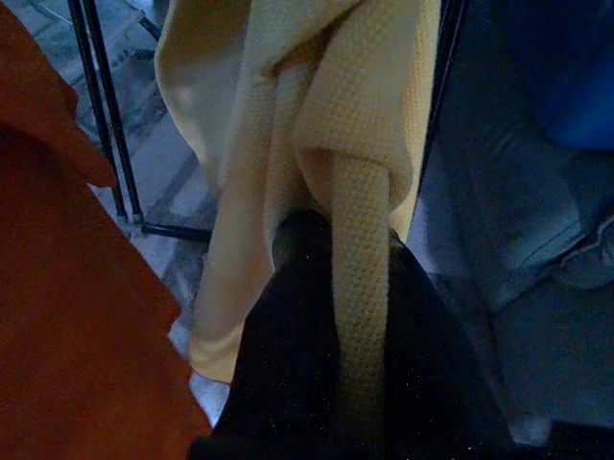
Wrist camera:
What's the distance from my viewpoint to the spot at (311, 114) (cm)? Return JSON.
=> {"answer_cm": 6.0}
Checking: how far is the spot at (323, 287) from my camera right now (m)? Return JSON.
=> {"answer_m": 0.060}
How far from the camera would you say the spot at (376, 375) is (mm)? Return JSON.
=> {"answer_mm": 56}
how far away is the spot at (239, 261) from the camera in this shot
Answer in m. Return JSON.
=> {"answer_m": 0.115}
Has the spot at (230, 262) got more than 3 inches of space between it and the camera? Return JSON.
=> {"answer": true}
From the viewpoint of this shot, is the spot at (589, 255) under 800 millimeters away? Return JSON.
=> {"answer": true}
